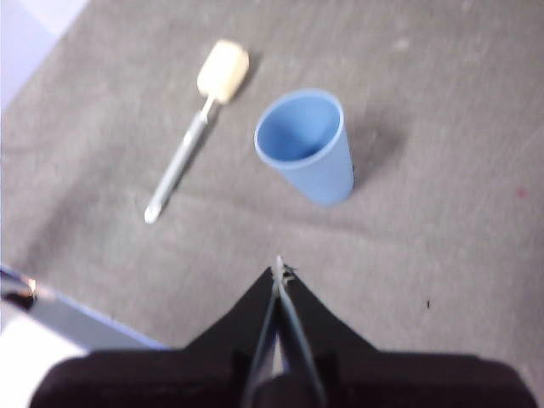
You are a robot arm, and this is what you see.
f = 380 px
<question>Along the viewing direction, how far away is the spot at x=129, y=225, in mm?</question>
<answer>The camera is 507 mm from the spot at x=129, y=225.</answer>
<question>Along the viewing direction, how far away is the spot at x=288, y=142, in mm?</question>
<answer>The camera is 393 mm from the spot at x=288, y=142.</answer>
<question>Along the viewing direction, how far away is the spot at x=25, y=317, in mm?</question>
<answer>The camera is 508 mm from the spot at x=25, y=317.</answer>
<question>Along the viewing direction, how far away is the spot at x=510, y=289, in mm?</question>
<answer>The camera is 317 mm from the spot at x=510, y=289.</answer>
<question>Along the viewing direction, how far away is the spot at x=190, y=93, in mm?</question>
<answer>The camera is 582 mm from the spot at x=190, y=93.</answer>
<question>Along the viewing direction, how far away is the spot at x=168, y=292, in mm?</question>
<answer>The camera is 439 mm from the spot at x=168, y=292.</answer>
